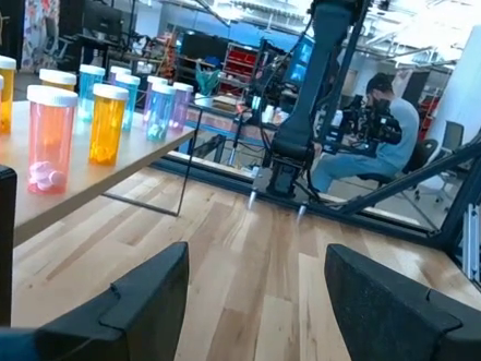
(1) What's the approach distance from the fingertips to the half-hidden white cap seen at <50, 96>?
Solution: 10.7 centimeters
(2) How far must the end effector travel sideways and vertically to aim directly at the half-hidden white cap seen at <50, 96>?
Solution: left 11.1 centimeters, up 4.2 centimeters
